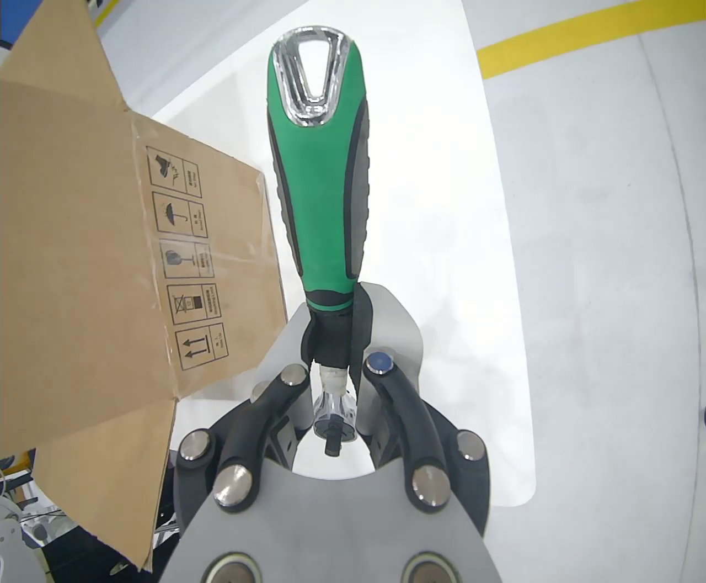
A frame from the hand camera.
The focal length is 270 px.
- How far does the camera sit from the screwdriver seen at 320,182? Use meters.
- 0.077 meters
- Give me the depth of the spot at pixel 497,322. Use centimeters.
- 25.2 centimeters
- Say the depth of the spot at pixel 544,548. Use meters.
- 0.260 meters
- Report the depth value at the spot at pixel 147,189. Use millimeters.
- 208 millimeters
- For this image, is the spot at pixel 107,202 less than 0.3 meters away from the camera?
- yes
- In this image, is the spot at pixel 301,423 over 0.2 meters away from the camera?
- no
